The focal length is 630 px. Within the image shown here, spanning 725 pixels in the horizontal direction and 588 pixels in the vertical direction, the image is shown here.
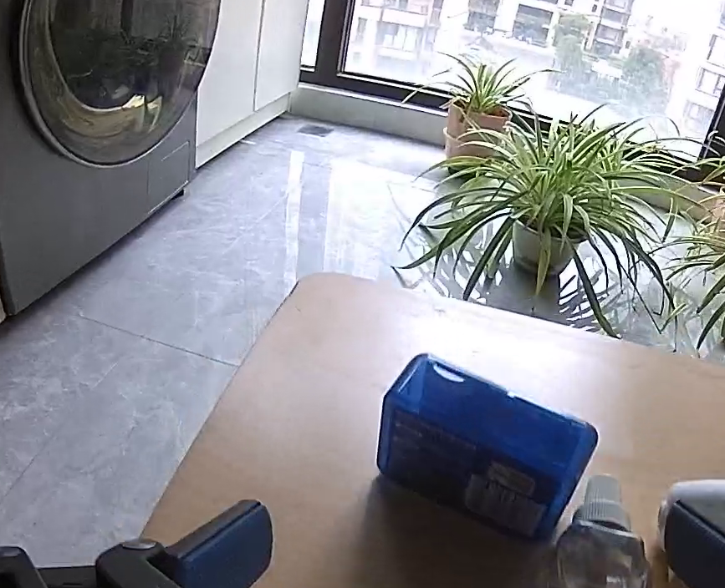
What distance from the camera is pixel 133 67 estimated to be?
37.87 inches

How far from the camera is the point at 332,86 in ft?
6.064

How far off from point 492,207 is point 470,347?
75.7 centimetres

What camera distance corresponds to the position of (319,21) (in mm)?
1772

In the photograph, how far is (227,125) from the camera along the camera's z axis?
1.465 m

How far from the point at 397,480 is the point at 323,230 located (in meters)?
1.020

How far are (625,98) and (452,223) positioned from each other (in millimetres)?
840

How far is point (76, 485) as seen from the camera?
2.247 feet

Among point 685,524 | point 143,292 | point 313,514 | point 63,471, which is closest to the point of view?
point 685,524

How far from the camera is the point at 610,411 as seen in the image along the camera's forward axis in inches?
13.33

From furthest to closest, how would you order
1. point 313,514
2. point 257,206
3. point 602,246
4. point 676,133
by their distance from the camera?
point 676,133
point 257,206
point 602,246
point 313,514

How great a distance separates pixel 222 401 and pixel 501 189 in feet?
2.982

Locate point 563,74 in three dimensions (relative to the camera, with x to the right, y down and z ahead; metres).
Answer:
(0.550, -0.643, 1.652)

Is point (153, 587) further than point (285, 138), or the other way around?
point (285, 138)

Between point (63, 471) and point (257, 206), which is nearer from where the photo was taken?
point (63, 471)

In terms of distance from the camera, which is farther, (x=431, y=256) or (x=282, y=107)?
(x=282, y=107)

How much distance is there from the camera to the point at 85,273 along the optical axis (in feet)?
3.440

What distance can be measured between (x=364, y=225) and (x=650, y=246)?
1.967ft

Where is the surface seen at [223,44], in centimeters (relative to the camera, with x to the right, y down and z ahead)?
(-32.7, -56.3, 131.4)

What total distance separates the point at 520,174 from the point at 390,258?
0.975ft

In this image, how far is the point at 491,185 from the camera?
1179 millimetres

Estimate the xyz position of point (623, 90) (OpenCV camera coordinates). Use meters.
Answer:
(0.722, -0.605, 1.618)

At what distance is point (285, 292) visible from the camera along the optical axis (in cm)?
107.2
